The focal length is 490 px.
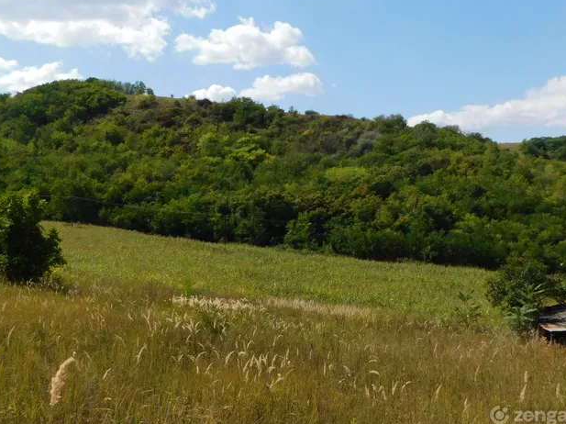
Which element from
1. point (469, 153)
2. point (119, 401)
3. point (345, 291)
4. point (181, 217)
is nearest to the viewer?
point (119, 401)

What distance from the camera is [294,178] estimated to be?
248 ft

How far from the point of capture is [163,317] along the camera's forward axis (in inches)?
245

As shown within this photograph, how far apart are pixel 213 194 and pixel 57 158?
2831 cm

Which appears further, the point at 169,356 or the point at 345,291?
the point at 345,291

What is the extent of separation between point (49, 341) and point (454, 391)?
148 inches

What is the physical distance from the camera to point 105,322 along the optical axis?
17.2 ft

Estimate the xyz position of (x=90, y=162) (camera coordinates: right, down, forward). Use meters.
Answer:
(-29.90, -7.61, 75.78)

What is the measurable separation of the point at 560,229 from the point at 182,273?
43102mm

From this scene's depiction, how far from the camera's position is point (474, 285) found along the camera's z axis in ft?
106

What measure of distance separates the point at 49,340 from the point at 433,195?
206 feet

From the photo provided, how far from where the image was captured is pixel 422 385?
459 centimetres

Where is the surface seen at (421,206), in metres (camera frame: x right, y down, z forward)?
(16.14, -0.69, 56.83)

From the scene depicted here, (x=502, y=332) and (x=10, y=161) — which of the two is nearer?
(x=502, y=332)

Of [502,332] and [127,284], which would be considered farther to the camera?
[127,284]

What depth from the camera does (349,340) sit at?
7.16 meters

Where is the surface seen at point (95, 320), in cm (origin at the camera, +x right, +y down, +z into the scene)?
(-204, 118, 532)

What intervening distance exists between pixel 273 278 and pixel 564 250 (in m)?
33.4

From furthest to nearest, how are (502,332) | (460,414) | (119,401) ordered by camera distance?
(502,332) > (460,414) > (119,401)

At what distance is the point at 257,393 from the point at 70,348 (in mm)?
1860

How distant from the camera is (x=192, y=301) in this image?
8.41 m

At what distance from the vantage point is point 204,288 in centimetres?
1853

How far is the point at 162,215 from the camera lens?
61.0 meters
